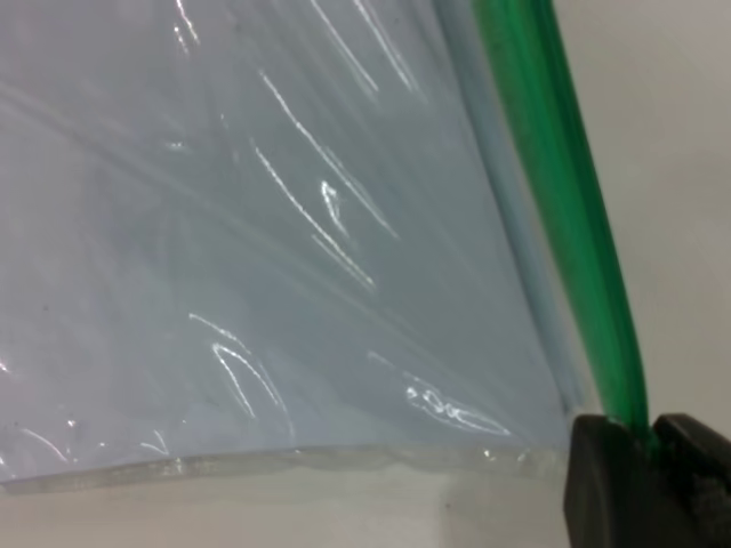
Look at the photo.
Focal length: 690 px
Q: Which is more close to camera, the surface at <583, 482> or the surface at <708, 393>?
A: the surface at <583, 482>
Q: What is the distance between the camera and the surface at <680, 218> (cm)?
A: roughly 17.8cm
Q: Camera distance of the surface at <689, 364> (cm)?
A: roughly 16.9cm
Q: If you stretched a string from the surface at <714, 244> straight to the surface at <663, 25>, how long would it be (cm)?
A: roughly 6.6cm
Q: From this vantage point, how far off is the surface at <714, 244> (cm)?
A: roughly 17.5cm
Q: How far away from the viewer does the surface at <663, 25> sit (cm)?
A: roughly 19.6cm
